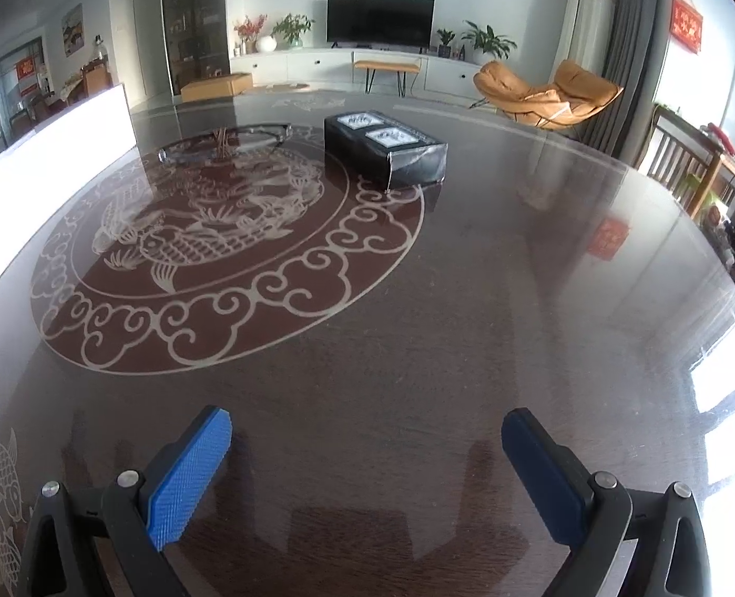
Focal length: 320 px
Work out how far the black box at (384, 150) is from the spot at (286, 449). approx. 20.2 cm
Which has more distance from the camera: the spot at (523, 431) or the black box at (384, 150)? the black box at (384, 150)
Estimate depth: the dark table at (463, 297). approx. 16.9 cm
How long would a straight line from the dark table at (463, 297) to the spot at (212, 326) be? approx. 13.1 cm
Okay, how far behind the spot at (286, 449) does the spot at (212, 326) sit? approx. 3.5 cm
